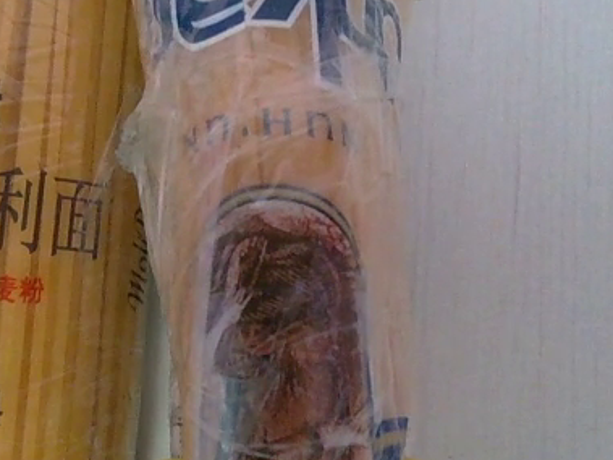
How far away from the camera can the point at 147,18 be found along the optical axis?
86mm

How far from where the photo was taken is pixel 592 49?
5.13 inches

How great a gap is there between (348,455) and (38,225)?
0.069 metres

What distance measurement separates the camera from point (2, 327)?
10.2 cm

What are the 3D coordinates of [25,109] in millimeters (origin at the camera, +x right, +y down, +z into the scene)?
(-50, -21, 109)

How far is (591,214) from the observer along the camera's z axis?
0.125 metres

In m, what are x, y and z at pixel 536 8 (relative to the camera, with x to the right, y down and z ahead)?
(0.047, -0.045, 0.133)

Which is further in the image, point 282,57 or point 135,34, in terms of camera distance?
point 135,34

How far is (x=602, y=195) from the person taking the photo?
125mm

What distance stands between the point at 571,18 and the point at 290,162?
0.295 feet

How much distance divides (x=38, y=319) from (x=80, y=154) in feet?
0.098

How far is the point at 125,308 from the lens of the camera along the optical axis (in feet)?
0.371

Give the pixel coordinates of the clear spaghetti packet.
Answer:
(279, 261)

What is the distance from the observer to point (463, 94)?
0.429 ft

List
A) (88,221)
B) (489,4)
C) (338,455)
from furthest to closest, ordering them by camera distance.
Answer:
(489,4) → (88,221) → (338,455)

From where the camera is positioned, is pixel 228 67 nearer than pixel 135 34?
Yes

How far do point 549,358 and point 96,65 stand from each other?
0.331 feet

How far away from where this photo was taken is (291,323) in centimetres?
6.8
